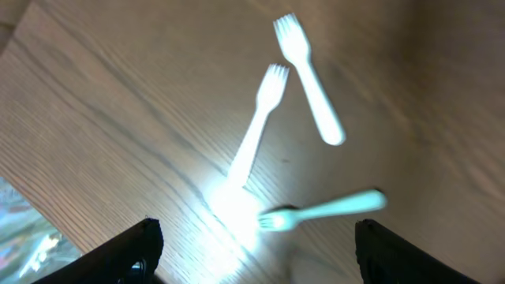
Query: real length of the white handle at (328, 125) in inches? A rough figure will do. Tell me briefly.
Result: Approximately 4 inches.
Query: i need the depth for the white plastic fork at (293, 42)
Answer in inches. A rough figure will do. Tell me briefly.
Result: Roughly 12 inches from the viewpoint.
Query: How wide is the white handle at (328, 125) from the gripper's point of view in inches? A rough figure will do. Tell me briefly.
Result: Roughly 1 inch.
